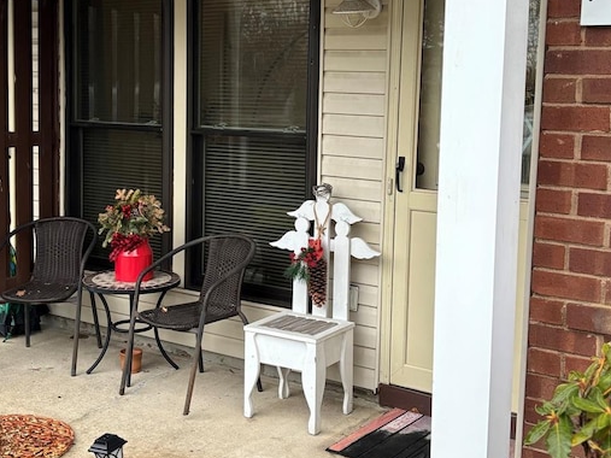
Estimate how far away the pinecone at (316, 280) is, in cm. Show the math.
Opposite edges: (320, 259), (319, 307)
Real size: about 24.5 cm
Size in pixels = sqrt((320 - 319)^2 + (307 - 259)^2) = 48 px
Focal length: about 830 px
Depth = focal length * real size / size in pixels = 830 * 24.5 / 48 = 423.6 cm
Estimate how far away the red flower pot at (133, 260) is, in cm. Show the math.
Opposite edges: (147, 242), (116, 281)
Real size: about 28.2 cm
Size in pixels = sqrt((147 - 116)^2 + (281 - 242)^2) = 50 px
Depth = focal length * real size / size in pixels = 830 * 28.2 / 50 = 468.1 cm
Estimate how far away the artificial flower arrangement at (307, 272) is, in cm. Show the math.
Opposite edges: (315, 237), (315, 306)
Real size: about 34.8 cm
Size in pixels = 306 - 237 = 69 px
Depth = focal length * real size / size in pixels = 830 * 34.8 / 69 = 418.6 cm
